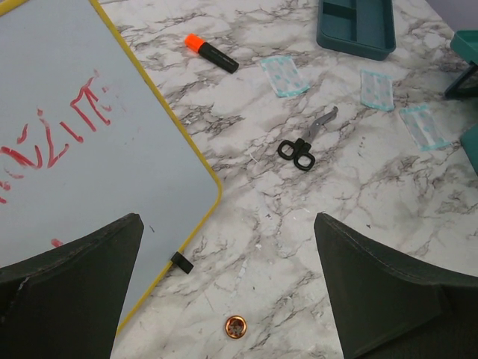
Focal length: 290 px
What direction, left or right, puts the gripper in line with the teal-printed plaster packet @ column 286, row 80?
Right.
Q: how far are the fingertips from the small copper coin @ column 236, row 325?
25.6cm.
Looking down the gripper's axis, how far ahead of the tips is the teal-printed plaster packet @ column 286, row 80?
40.0cm.
